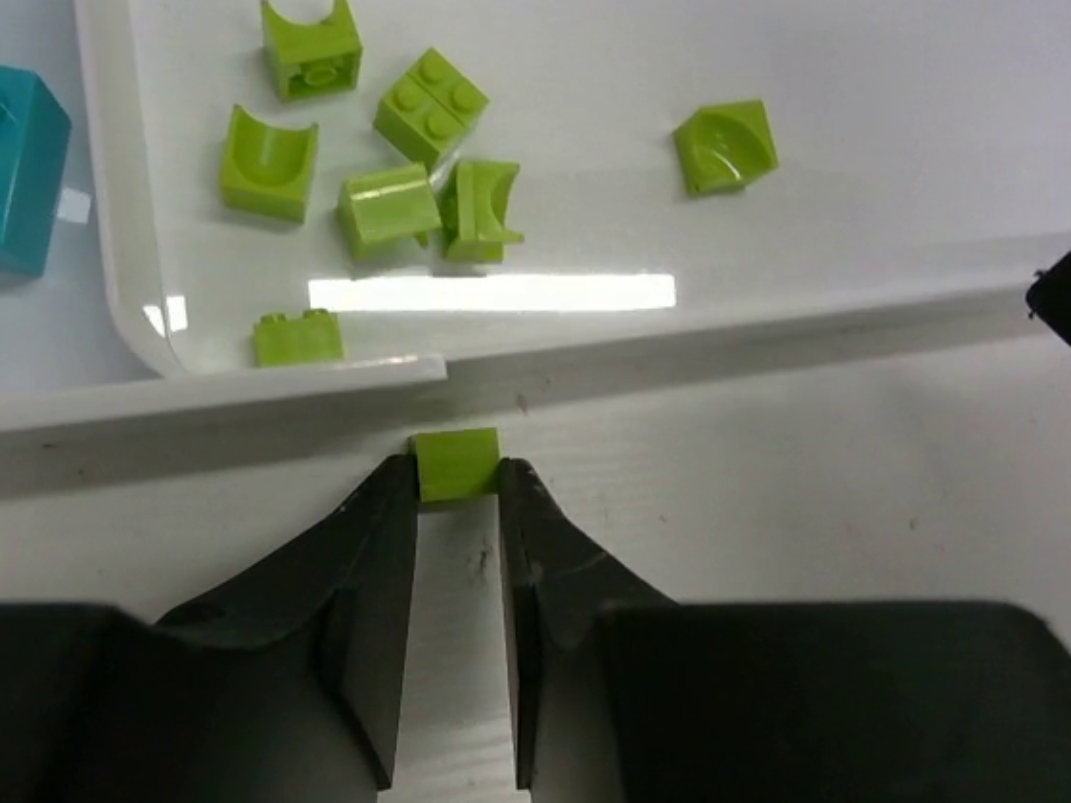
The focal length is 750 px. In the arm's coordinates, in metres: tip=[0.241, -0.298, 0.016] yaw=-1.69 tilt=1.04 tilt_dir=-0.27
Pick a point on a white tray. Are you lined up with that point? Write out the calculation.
White tray: pixel (922, 62)
Where the gripper would land if lowered straight down: (469, 475)
Offset right in the picture ~ 0.121 m
Offset up in the picture ~ 0.106 m
Picture right, in the arm's axes = (cos(yaw), sin(yaw)) = (cos(-1.69), sin(-1.69)) = (-0.119, -0.993)
Picture up, in the arm's axes = (-sin(yaw), cos(yaw)) = (0.993, -0.119)
Move = offset right * picture right + offset up * picture up = 0.121 * (-0.119, -0.993) + 0.106 * (0.993, -0.119) = (0.091, -0.133) m
Target = tip + move = (0.241, -0.298) + (0.091, -0.133) = (0.332, -0.431) m
Length of the move = sqrt(0.091**2 + (-0.133)**2) = 0.161 m
Lined up (within 0.02 m)? 0.161 >= 0.02, so no
